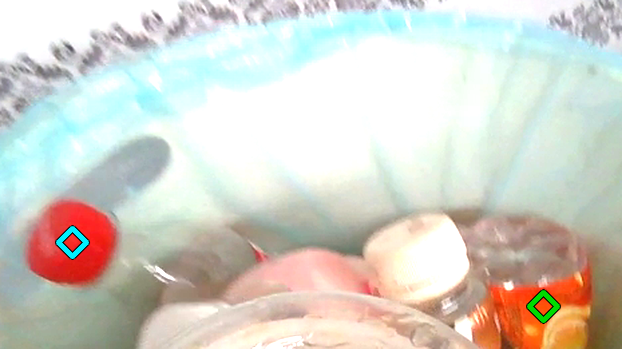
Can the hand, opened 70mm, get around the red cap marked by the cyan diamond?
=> yes
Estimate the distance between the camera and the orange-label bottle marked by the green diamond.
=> 200mm
